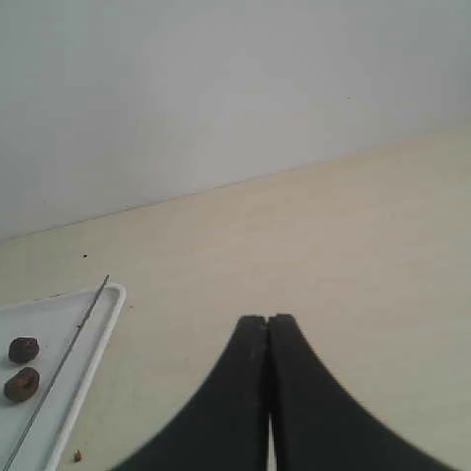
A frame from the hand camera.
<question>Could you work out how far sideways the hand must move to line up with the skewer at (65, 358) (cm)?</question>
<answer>Roughly 17.5 centimetres left for the skewer at (65, 358).</answer>
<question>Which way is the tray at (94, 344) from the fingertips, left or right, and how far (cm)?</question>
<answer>Approximately 15.0 centimetres left.</answer>
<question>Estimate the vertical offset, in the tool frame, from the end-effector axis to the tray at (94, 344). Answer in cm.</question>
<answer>For the arm to point straight at the tray at (94, 344), its up/down shift in the gripper frame is 19.6 centimetres down.</answer>
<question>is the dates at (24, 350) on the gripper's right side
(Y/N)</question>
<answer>N</answer>
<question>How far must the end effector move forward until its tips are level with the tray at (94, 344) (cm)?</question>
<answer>Approx. 28.1 centimetres.</answer>
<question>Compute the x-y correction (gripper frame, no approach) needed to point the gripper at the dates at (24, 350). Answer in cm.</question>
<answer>Move the gripper 21.4 centimetres left and 19.9 centimetres down.</answer>
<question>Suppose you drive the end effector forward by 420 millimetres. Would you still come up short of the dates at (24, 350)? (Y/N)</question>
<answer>N</answer>
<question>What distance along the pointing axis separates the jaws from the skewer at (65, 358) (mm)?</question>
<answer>The skewer at (65, 358) is 272 millimetres ahead.</answer>
